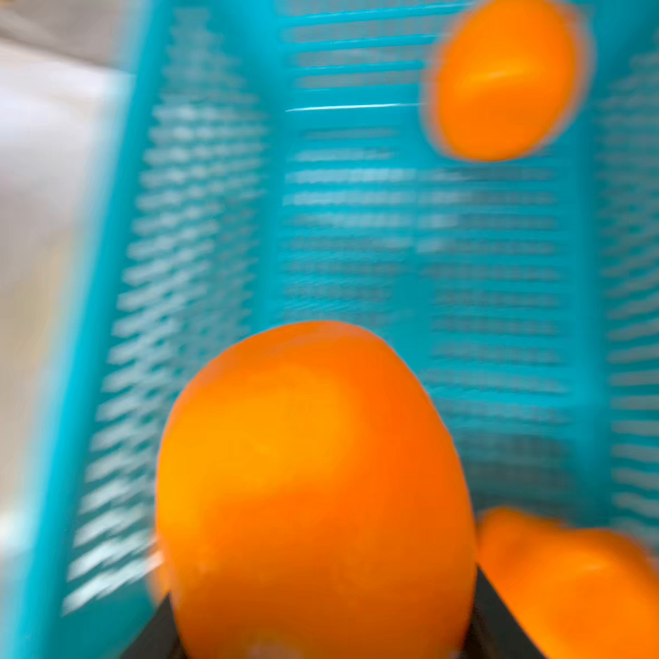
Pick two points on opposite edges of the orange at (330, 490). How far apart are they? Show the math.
Real size: about 5.5 cm
Opposite edges: (156, 490), (467, 490)
Size in pixels = 467 - 156 = 311 px
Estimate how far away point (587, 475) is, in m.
0.193
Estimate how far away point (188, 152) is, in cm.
17.6
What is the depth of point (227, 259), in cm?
20.5
